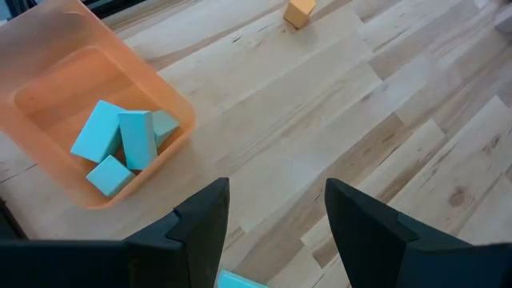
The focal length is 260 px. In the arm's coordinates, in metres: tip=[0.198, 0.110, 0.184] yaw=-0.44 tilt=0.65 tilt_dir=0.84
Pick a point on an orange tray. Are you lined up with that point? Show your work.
Orange tray: at (48, 71)
Going straight down, the gripper lands at: (230, 208)
Offset right in the picture ≈ -0.212 m
Offset up in the picture ≈ 0.151 m
Picture right, in the arm's axes = (cos(yaw), sin(yaw)) = (cos(-0.44), sin(-0.44)) = (0.905, -0.426)
Picture up, in the arm's axes = (-sin(yaw), cos(yaw)) = (0.426, 0.905)
Move = offset right × picture right + offset up × picture up = -0.212 × (0.905, -0.426) + 0.151 × (0.426, 0.905) = (-0.128, 0.227) m
Goal = tip + move = (0.198, 0.110) + (-0.128, 0.227) = (0.070, 0.337) m
Distance to move = √((-0.128)² + 0.227²) = 0.261 m
Lined up (within 0.02 m)? 0.261 ≥ 0.02, so no
